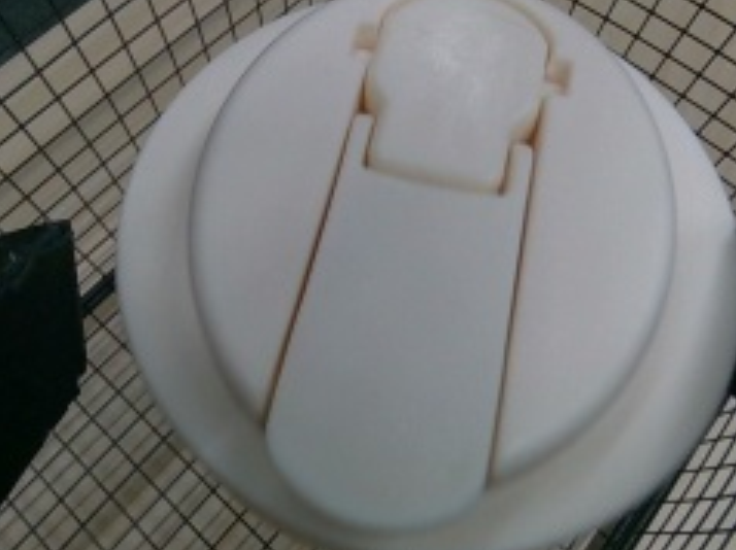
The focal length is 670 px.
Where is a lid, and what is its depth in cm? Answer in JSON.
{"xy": [434, 214], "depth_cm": 7.5}
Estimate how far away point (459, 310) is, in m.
0.07
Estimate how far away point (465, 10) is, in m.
0.09
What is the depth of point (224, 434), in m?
0.07
